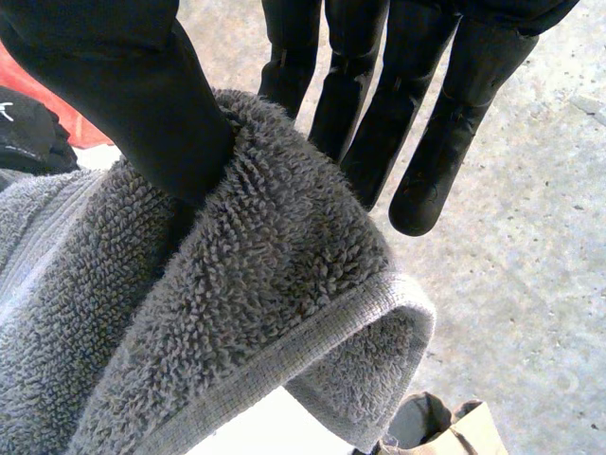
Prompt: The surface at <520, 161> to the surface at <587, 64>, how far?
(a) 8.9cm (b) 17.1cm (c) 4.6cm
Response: (b)

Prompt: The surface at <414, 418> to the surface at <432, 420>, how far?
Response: 1.9cm

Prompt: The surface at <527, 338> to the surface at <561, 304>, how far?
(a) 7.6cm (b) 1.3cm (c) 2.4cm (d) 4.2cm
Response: (a)

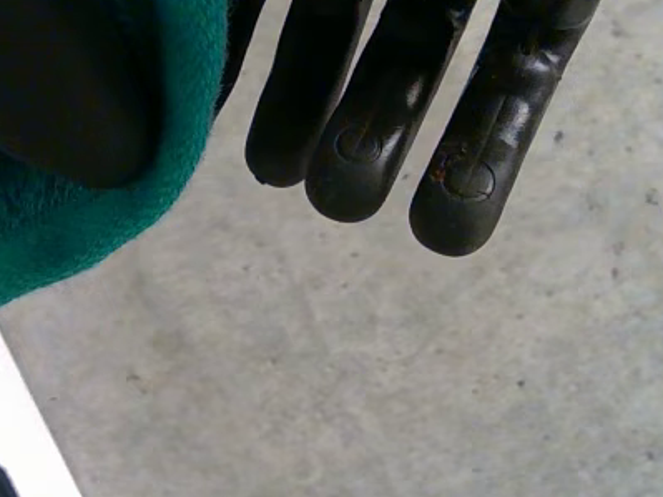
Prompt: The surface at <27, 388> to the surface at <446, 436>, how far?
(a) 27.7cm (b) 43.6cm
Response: (b)

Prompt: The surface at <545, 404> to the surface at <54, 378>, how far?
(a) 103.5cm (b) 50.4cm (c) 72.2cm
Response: (b)

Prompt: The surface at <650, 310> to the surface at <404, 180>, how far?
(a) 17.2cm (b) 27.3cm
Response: (b)

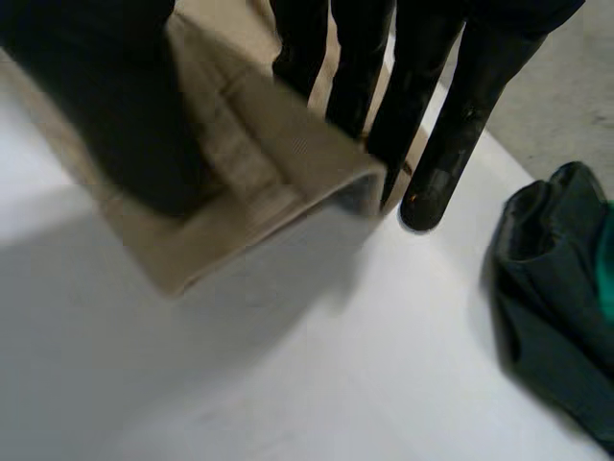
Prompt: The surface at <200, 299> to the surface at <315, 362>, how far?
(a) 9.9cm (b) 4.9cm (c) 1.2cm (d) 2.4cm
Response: (b)

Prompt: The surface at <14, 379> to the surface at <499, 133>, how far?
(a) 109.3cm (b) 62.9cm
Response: (b)

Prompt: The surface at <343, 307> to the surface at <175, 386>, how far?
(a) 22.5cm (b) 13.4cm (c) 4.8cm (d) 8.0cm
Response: (d)

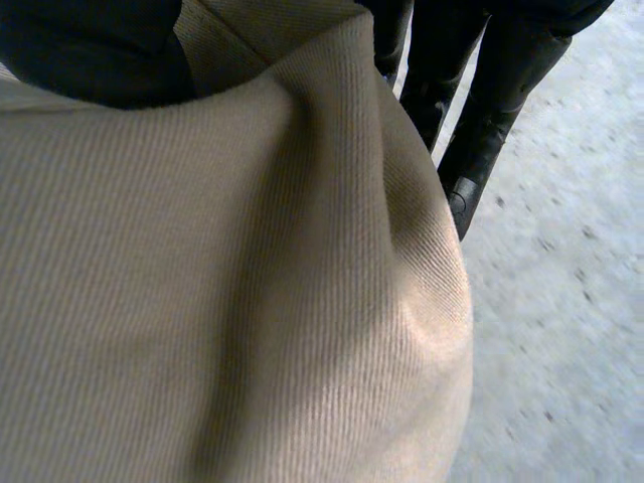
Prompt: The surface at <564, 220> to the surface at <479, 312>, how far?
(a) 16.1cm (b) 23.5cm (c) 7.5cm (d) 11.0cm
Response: (a)

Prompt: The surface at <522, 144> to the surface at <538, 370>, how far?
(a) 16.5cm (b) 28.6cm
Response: (b)

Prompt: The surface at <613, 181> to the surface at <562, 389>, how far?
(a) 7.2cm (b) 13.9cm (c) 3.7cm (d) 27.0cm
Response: (d)

